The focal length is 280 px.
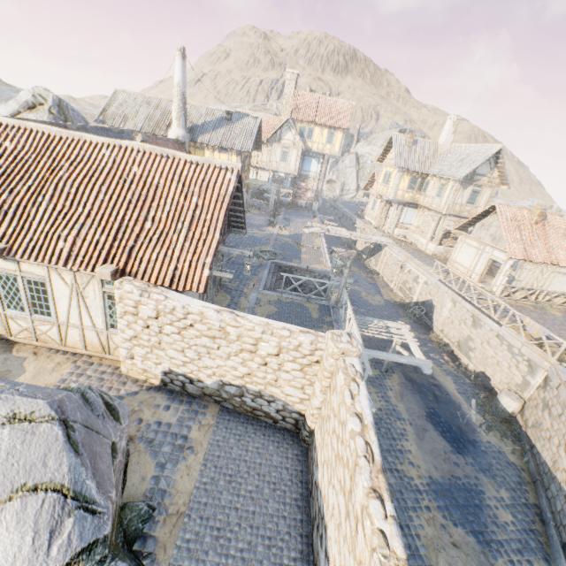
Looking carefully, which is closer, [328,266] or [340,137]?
[328,266]

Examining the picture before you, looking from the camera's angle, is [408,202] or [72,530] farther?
[408,202]

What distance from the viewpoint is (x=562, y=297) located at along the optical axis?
20672mm

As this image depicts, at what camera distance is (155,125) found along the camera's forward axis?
2466cm

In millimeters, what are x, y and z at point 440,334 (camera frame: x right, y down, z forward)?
(11148, 3653, 19984)

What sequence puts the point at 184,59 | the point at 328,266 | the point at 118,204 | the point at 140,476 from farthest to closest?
the point at 184,59 > the point at 328,266 > the point at 118,204 > the point at 140,476

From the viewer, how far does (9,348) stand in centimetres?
845

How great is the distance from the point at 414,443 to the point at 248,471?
8.62 m

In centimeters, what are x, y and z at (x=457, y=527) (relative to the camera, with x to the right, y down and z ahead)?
(572, 801, 927)

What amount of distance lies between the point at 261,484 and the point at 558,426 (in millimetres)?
12448

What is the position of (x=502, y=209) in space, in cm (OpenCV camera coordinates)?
(1537, -517, 1980)

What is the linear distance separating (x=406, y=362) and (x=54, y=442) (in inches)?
457

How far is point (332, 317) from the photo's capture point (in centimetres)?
1334

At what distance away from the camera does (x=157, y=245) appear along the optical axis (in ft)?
25.8

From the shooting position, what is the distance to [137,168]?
862 centimetres

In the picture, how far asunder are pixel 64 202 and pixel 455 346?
2160cm

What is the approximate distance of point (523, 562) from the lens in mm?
8719

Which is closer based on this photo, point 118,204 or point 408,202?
point 118,204

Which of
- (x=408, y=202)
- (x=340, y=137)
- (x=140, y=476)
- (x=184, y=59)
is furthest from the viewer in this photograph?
(x=340, y=137)

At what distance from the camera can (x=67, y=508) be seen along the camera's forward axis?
3.31 m

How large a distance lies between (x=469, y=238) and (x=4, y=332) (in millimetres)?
28148

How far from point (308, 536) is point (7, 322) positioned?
991 centimetres

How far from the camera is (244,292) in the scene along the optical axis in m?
14.1
